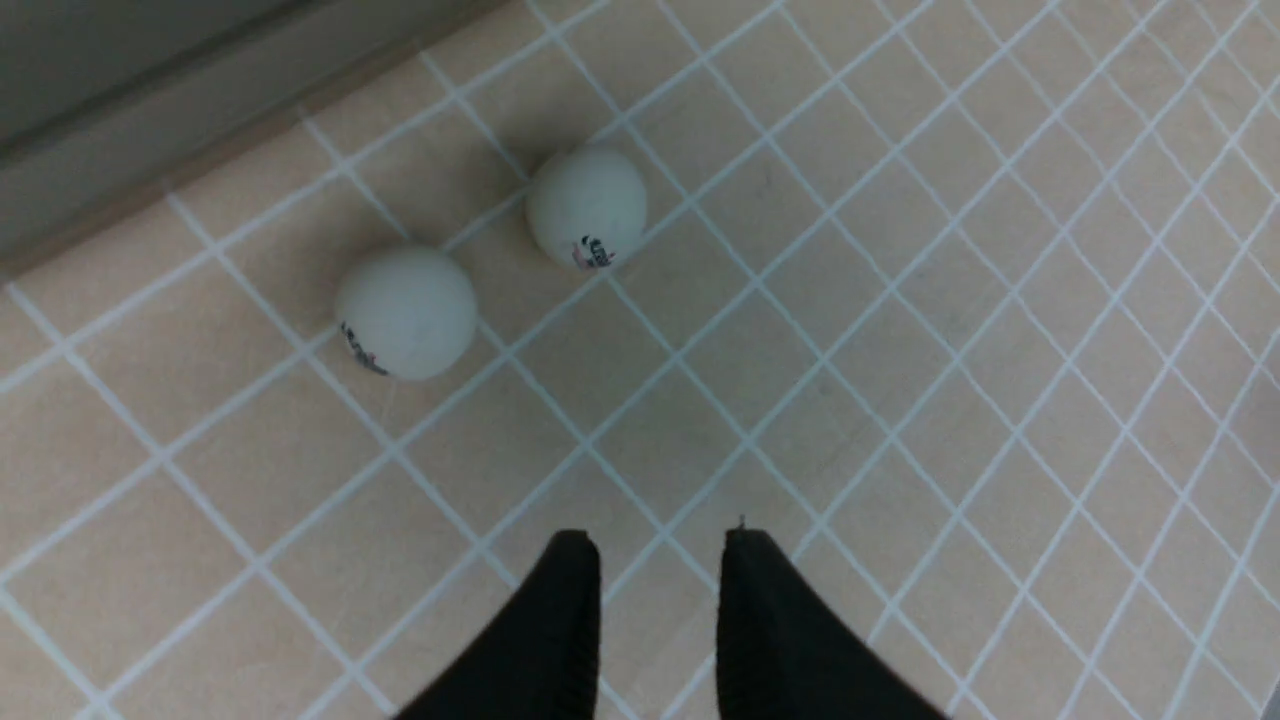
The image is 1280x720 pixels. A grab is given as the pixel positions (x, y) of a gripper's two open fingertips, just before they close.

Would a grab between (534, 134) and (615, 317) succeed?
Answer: Yes

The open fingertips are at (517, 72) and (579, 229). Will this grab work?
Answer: No

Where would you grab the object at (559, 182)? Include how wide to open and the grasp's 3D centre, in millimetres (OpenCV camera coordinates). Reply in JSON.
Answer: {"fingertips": [[500, 170], [643, 279]], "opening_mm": 61, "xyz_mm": [-24, -50, 309]}

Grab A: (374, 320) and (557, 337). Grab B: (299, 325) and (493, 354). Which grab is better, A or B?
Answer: B

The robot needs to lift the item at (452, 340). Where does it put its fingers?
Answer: [[301, 286], [494, 366]]

